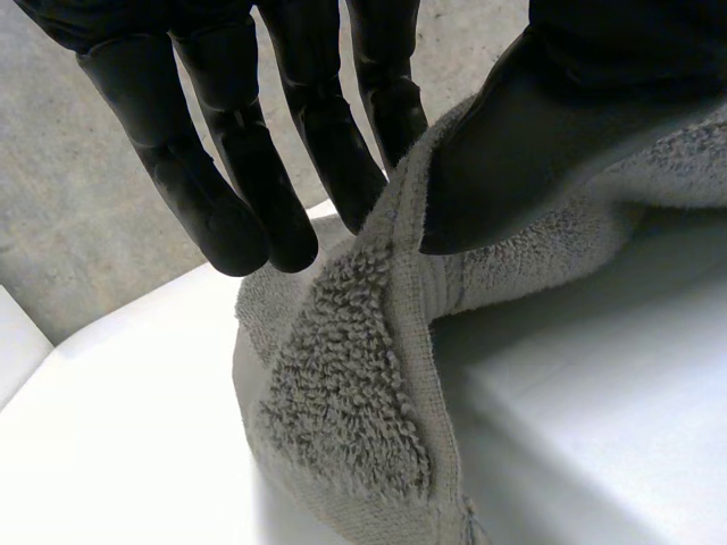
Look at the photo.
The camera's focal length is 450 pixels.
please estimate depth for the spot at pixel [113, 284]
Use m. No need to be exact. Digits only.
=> 0.69
